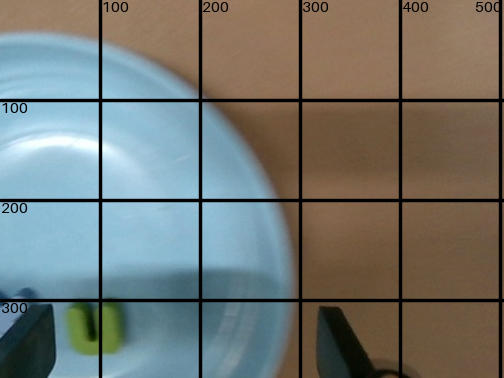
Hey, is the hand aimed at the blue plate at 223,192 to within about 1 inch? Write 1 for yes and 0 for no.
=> 0
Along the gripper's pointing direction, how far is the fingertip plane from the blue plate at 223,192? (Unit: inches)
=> 1.0 inches
